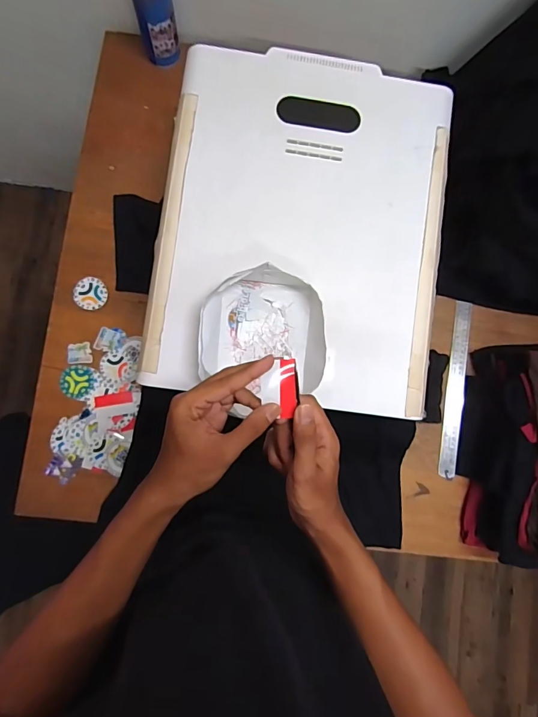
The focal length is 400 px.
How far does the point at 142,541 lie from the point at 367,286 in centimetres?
42.0

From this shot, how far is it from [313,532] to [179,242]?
0.408 meters

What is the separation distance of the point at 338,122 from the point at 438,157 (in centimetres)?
15.5

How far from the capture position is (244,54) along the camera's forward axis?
1.926 ft

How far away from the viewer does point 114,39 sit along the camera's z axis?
782 millimetres

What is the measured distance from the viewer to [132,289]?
714 mm

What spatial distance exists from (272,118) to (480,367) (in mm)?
539

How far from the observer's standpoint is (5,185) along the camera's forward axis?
1.536 m

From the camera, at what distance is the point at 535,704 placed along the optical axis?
144.0 cm

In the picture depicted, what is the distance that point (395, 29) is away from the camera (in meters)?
0.710

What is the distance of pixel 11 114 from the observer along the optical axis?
149.0 cm

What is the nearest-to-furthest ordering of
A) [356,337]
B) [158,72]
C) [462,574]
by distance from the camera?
[356,337], [158,72], [462,574]

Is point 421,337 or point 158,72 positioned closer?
point 421,337

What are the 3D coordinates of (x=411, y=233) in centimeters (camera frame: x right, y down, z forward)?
(20.4, -17.9, 57.5)

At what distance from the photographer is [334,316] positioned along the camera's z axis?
56.0 cm

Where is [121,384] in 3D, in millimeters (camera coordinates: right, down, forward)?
(-254, 44, 692)

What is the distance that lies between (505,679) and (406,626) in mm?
1592

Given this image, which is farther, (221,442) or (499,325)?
(499,325)

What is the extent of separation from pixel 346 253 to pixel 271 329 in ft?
0.505

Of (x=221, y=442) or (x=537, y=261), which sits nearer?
(x=221, y=442)

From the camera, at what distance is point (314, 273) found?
571 millimetres

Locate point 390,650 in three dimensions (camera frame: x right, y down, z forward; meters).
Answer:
(0.112, 0.270, 0.370)

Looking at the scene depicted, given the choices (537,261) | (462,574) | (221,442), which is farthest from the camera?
(462,574)
